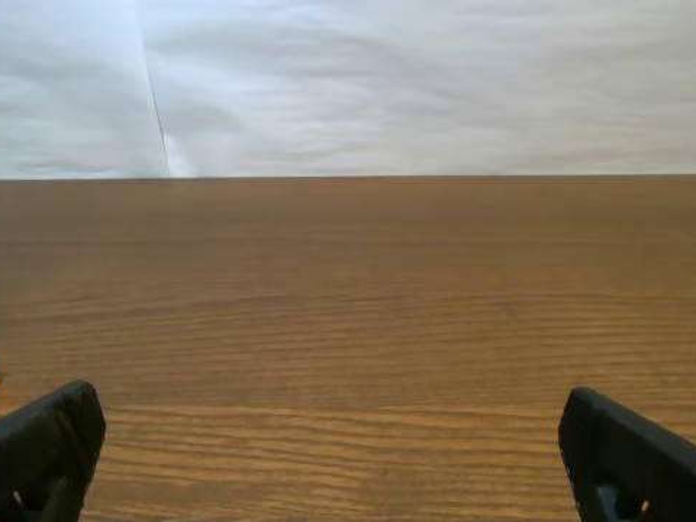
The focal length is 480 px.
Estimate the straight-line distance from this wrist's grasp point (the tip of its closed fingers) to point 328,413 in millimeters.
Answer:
221

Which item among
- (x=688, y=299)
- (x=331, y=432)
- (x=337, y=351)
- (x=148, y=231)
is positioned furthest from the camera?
(x=148, y=231)

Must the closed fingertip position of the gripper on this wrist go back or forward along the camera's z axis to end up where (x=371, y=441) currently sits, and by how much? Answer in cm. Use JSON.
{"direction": "forward", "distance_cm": 19.3}

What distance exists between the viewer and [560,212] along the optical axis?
0.555m

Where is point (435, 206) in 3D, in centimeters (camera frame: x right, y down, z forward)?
(10.3, -6.4, 56.7)

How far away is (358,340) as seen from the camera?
0.371 meters

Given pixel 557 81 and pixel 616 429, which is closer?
pixel 616 429

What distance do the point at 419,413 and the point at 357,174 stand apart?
0.399 metres

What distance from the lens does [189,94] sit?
581 mm

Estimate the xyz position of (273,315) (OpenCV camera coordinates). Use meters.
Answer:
(-0.063, 0.046, 0.396)

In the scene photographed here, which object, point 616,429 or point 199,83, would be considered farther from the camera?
point 199,83

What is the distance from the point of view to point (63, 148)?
61.8cm

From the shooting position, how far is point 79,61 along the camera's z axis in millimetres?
557

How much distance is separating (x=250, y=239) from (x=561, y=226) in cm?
33.7

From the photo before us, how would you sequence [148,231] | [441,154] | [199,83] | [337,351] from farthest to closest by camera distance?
1. [441,154]
2. [199,83]
3. [148,231]
4. [337,351]

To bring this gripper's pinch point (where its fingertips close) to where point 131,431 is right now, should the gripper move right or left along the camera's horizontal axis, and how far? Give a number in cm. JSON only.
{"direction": "left", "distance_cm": 13.5}

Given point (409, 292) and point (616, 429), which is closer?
point (616, 429)

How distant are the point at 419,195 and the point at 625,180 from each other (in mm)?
275

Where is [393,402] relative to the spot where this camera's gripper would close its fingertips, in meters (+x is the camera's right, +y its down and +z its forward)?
(0.034, 0.063, 0.219)

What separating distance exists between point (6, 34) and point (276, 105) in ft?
1.056

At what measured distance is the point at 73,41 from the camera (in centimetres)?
54.4

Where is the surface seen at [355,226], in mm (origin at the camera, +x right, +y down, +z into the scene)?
(8, -37, 526)

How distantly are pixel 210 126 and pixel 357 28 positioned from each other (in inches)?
8.55

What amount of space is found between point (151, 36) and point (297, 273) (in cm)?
33.9

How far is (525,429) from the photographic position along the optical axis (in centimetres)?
30.0

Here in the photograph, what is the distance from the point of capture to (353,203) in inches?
22.60

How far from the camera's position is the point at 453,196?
1.934 feet
